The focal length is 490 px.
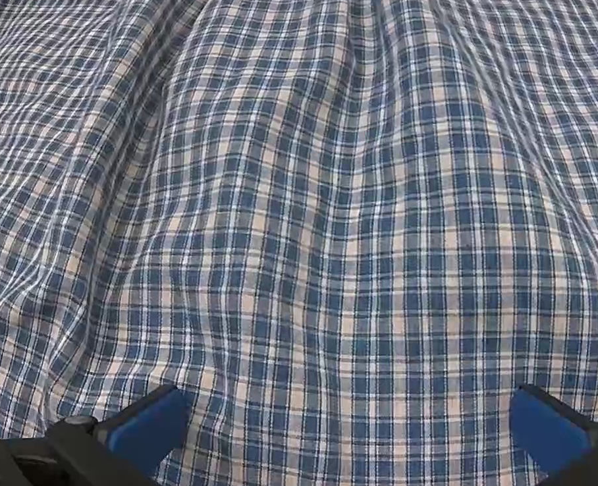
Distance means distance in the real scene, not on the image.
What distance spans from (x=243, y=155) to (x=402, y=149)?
0.056 metres

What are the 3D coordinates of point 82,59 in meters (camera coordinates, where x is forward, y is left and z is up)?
(0.225, 0.110, 0.093)

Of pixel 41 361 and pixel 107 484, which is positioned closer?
pixel 107 484

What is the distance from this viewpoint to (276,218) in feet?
0.559

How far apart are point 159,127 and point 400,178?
0.326 ft

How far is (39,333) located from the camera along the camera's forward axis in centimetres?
16.1

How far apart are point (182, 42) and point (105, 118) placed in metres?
0.057

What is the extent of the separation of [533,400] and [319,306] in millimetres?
74

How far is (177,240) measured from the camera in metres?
0.172

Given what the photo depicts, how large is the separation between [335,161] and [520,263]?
7.6 centimetres

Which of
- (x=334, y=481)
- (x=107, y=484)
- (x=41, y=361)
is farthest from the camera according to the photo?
(x=41, y=361)

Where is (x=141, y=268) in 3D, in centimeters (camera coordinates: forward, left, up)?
(17.2, 5.5, -0.8)

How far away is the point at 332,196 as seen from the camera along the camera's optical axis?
0.180 metres

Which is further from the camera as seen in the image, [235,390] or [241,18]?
[241,18]

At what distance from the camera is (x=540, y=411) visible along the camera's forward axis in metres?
0.111

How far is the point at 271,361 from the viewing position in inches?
5.97

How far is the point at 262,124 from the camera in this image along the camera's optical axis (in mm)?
182

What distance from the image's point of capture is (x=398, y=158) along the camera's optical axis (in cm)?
17.6

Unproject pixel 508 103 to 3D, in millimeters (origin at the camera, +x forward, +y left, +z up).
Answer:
(194, -87, 60)

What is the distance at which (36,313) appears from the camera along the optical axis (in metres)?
0.161

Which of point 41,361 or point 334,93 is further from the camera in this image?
point 334,93

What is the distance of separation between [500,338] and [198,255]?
0.103 meters

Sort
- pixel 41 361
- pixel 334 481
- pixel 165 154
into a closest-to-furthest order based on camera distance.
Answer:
pixel 334 481
pixel 41 361
pixel 165 154
